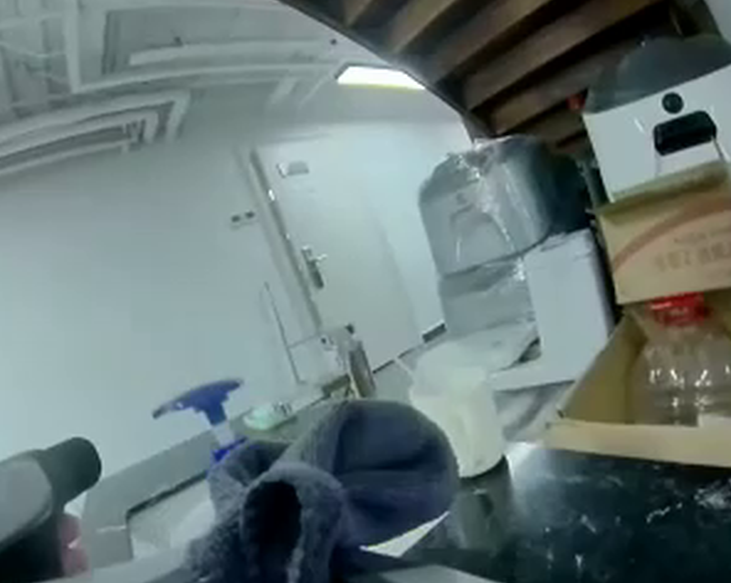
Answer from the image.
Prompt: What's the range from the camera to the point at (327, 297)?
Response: 288.0 cm

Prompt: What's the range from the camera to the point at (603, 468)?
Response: 29.7 cm

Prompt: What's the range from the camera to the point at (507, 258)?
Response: 139.2 cm

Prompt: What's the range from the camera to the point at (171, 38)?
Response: 191.1 cm

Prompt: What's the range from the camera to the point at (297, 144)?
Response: 307.0 cm

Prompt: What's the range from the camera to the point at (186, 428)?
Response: 203.1 cm

